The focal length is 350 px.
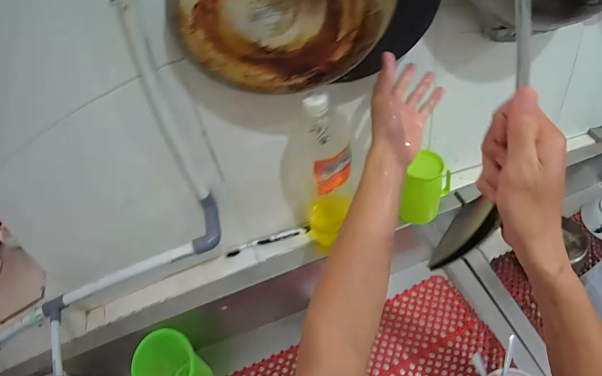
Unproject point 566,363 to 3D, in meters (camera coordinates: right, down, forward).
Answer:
(0.231, 0.158, 0.213)

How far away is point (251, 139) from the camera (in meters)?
0.552

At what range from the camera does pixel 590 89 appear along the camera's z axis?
66.6cm

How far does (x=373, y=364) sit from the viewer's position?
0.645 m

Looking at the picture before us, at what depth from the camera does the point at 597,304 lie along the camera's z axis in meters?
0.546

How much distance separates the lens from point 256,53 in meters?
0.378

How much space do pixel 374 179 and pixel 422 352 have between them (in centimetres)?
47.2

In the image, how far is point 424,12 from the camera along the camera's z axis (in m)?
0.419

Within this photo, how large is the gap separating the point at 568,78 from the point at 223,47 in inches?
30.89

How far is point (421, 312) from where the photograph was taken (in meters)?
0.701

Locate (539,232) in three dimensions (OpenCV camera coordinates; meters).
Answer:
(0.159, 0.027, 0.192)

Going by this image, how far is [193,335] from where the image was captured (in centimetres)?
75.0

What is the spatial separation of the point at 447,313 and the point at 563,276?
21.76 inches

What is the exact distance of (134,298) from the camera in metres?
0.687

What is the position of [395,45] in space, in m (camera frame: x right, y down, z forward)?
(0.122, -0.209, 0.456)

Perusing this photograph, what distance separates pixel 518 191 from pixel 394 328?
23.38 inches

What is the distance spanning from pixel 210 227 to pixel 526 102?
49.3 centimetres
